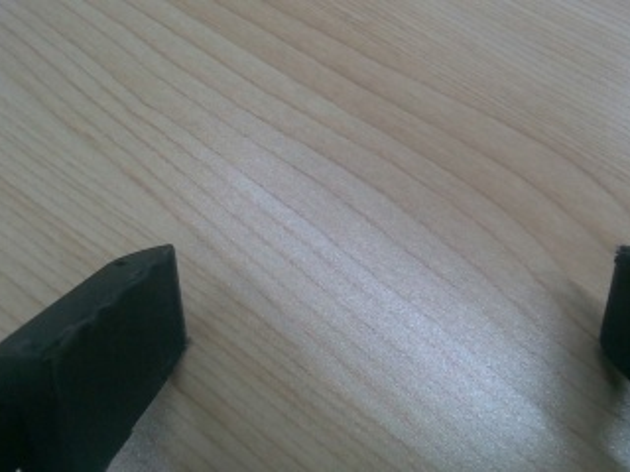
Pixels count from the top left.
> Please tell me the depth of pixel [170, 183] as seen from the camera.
about 12.0 cm
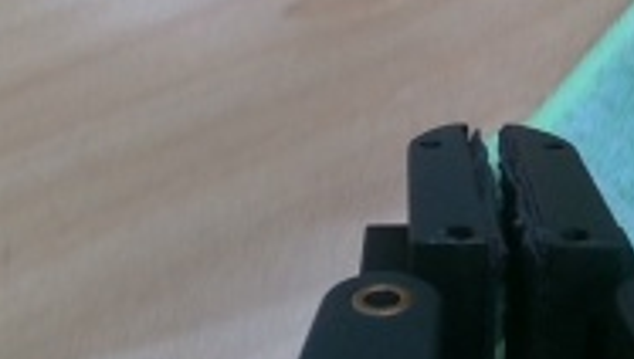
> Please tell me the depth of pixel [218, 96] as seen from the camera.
about 18.0 cm
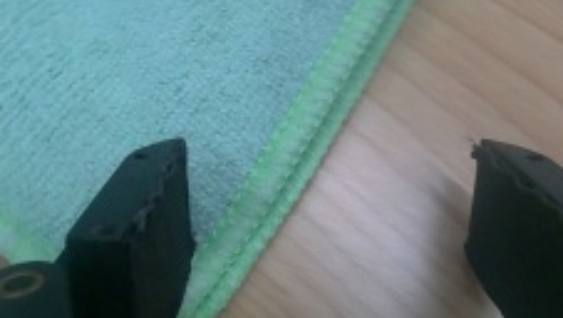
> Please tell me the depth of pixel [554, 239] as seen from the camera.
about 7.0 cm
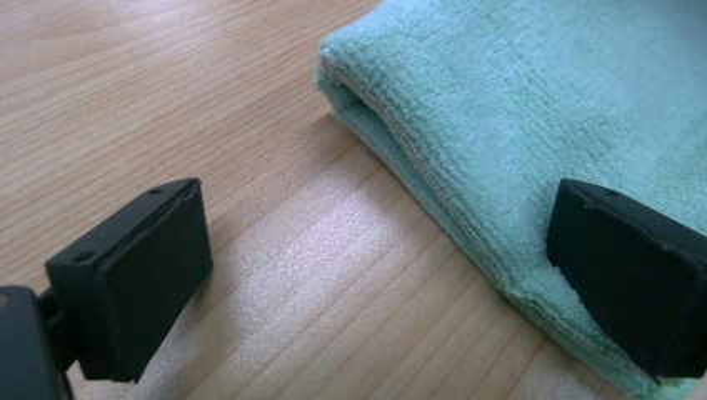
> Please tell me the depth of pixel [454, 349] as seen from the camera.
about 9.1 cm
